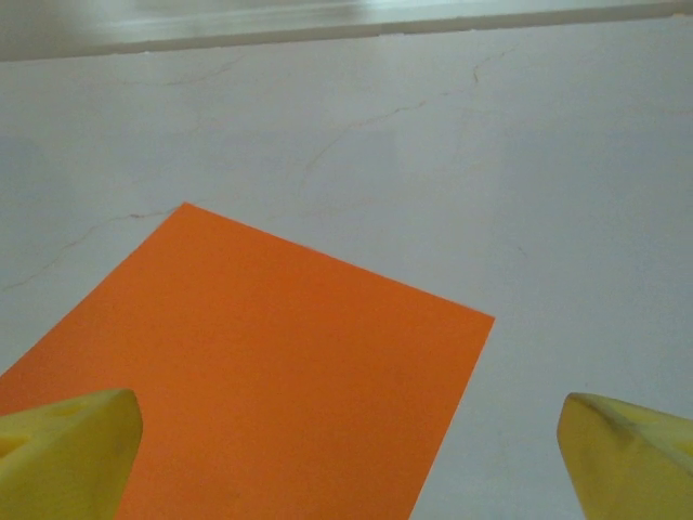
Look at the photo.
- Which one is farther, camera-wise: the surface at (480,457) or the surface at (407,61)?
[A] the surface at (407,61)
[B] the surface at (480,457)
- A
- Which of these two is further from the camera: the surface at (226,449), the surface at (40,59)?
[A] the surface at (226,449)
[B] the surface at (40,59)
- B
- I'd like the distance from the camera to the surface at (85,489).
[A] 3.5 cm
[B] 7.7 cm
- B
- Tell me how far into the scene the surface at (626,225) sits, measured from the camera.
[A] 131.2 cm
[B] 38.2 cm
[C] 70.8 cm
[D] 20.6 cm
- D
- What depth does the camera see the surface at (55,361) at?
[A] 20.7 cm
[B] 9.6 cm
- A
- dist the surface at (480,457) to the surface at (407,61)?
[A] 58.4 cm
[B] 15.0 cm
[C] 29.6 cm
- C
